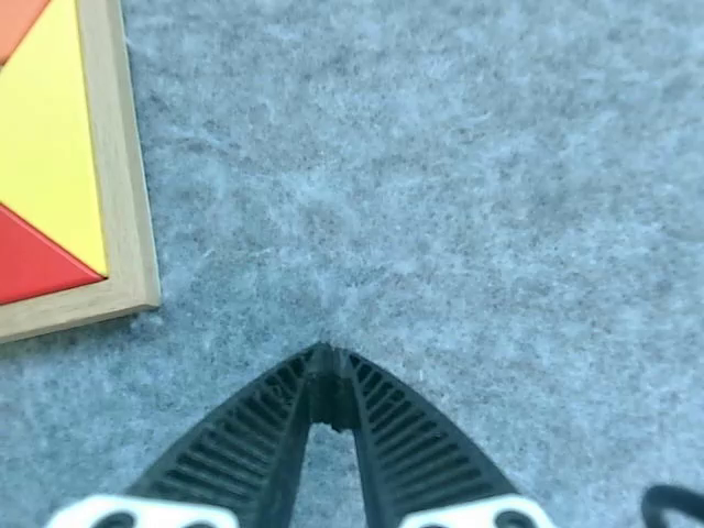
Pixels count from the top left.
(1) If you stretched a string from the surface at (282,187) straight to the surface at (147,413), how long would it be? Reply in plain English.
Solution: Between the surface at (282,187) and the surface at (147,413), the distance is 75 millimetres.
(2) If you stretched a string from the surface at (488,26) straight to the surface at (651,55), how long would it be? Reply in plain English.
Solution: Between the surface at (488,26) and the surface at (651,55), the distance is 46 millimetres.
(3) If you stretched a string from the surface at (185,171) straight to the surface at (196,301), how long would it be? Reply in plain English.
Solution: Between the surface at (185,171) and the surface at (196,301), the distance is 40 millimetres.
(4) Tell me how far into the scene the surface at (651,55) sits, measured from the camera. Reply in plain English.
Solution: As far as I can tell, the surface at (651,55) is 139 millimetres from the camera.
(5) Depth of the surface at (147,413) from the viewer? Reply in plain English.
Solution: The photo places the surface at (147,413) at a depth of 141 millimetres.
